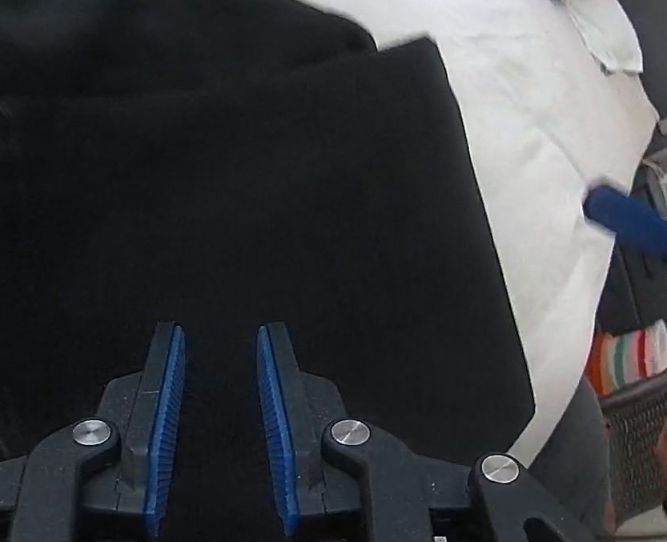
camera-nearest of pixel (x=501, y=212) and pixel (x=562, y=196) = pixel (x=501, y=212)
pixel (x=88, y=525) vs pixel (x=239, y=321) closest = pixel (x=88, y=525)
pixel (x=126, y=413) distance from viewpoint (millimetres) = 81
farther from camera (pixel (x=555, y=73) vs pixel (x=100, y=171)) = pixel (x=555, y=73)
real distance pixel (x=100, y=171) to pixel (x=555, y=73) (millimetres) = 624
